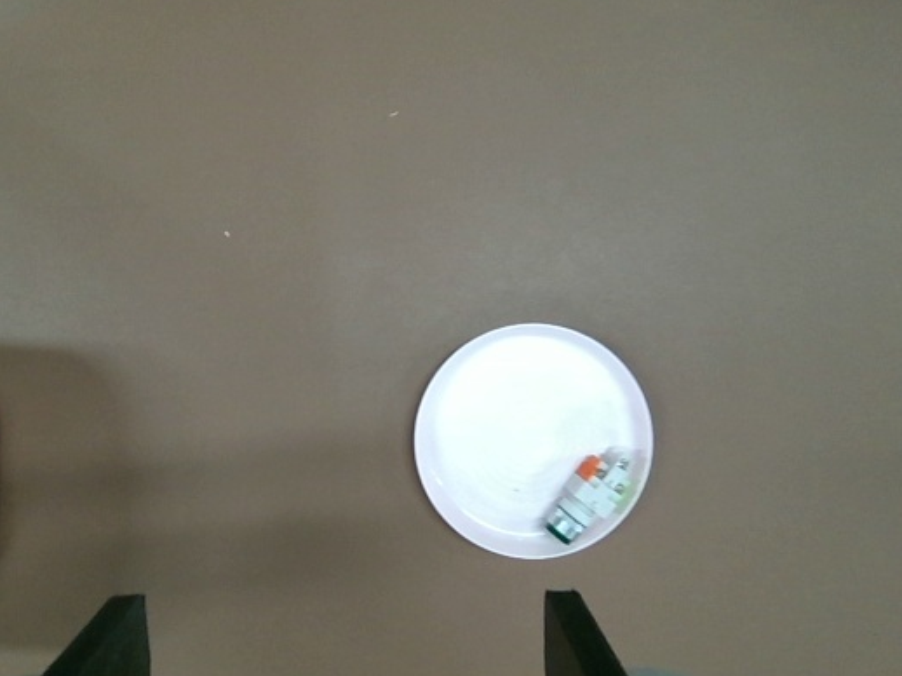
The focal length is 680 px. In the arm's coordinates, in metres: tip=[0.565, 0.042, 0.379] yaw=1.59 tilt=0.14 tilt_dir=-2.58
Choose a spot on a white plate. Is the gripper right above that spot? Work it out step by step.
White plate: pixel (531, 399)
Going straight down, the gripper lands at: (407, 433)
Gap right in the picture ≈ 0.101 m
Gap up in the picture ≈ 0.026 m
Picture right, in the arm's axes = (cos(yaw), sin(yaw)) = (cos(1.59), sin(1.59)) = (-0.019, 1.000)
Picture up, in the arm's axes = (-sin(yaw), cos(yaw)) = (-1.000, -0.019)
Move = gap right · picture right + gap up · picture up = 0.101 · (-0.019, 1.000) + 0.026 · (-1.000, -0.019) = (-0.028, 0.101) m
Goal = tip + move = (0.565, 0.042) + (-0.028, 0.101) = (0.537, 0.143) m
Distance to move = √((-0.028)² + 0.101²) = 0.105 m
Lined up (within 0.02 m)? 0.105 ≥ 0.02, so no
